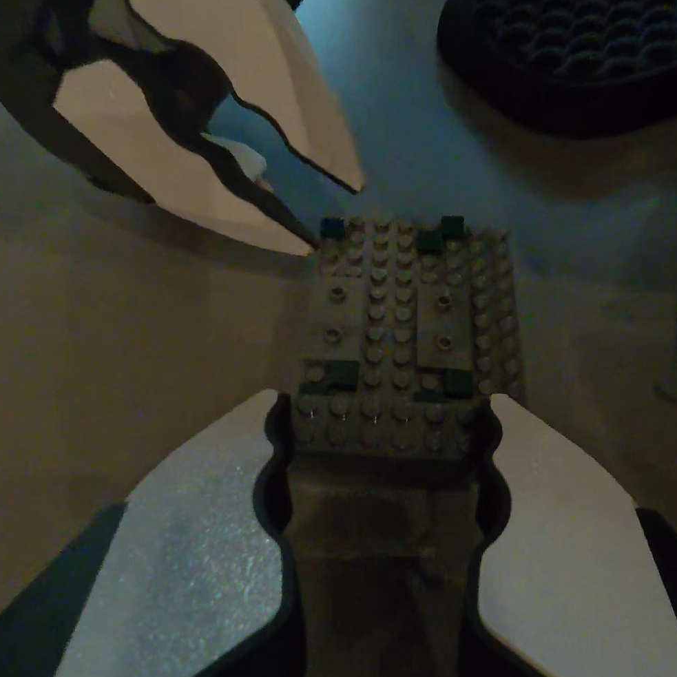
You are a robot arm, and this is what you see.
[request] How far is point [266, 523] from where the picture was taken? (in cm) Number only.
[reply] 9.4
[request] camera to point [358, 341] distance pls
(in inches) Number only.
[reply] 6.4
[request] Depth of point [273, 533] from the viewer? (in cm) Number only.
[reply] 10.0
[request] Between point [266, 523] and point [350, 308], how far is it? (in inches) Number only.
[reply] 3.5
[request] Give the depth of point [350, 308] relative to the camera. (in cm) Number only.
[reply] 17.1
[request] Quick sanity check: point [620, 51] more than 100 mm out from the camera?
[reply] Yes.
